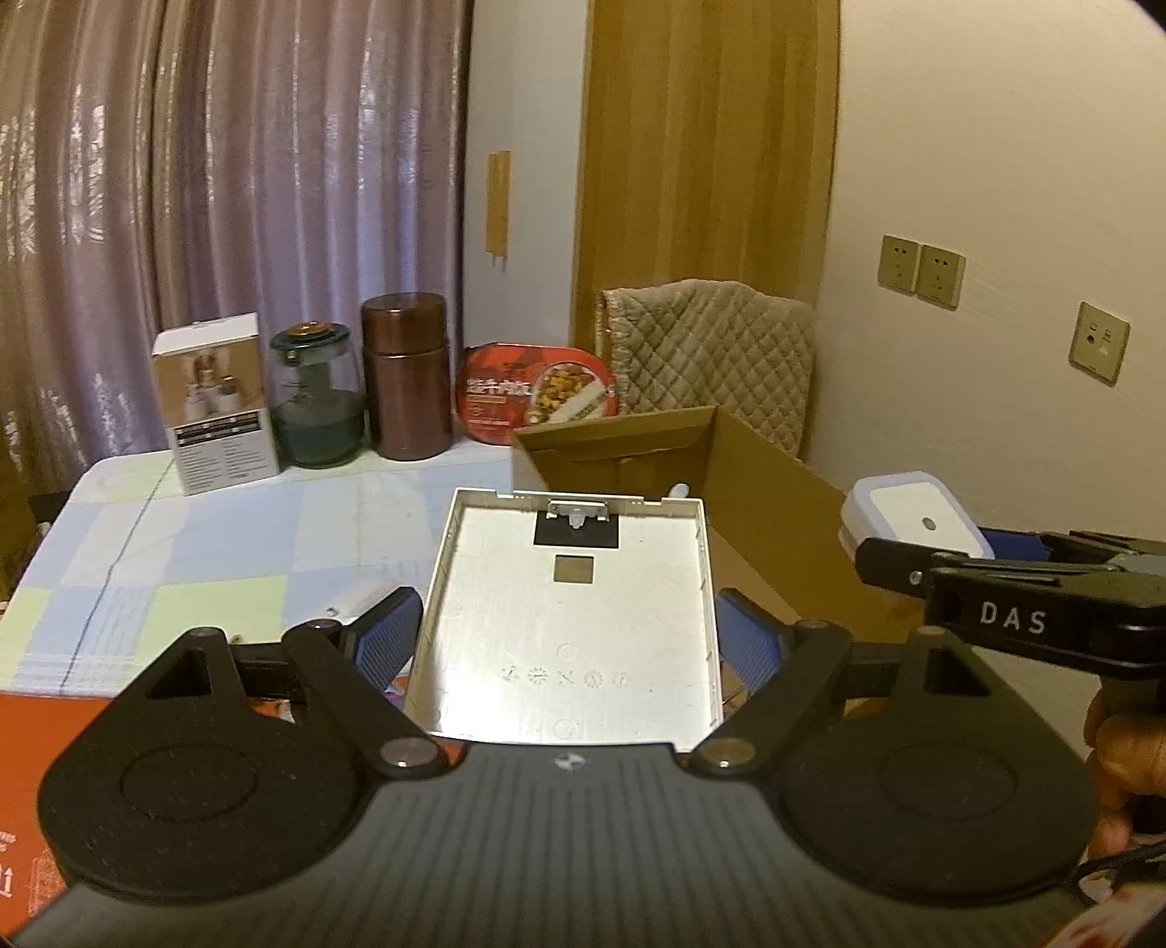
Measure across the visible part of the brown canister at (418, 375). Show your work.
Real size ≈ 10.3 cm
Edges: (366, 379), (449, 373)
Size in pixels = √((449 − 366)² + (379 − 373)²) = 83 px
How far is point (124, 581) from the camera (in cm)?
40.8
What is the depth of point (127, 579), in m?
0.410
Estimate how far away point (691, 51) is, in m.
0.631
